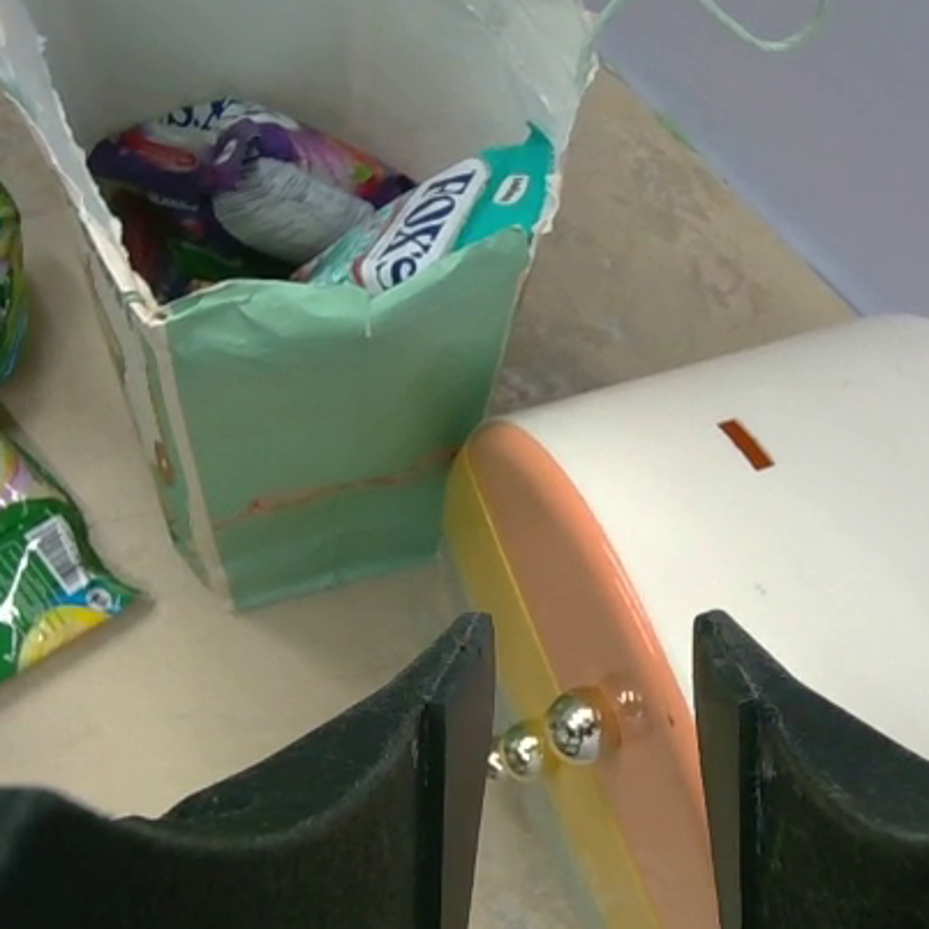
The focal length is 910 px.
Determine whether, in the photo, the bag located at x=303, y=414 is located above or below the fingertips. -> above
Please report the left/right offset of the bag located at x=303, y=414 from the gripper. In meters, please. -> left: 0.091 metres
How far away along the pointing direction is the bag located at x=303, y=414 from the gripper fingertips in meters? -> 0.124 metres
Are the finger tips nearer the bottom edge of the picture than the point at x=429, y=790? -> no
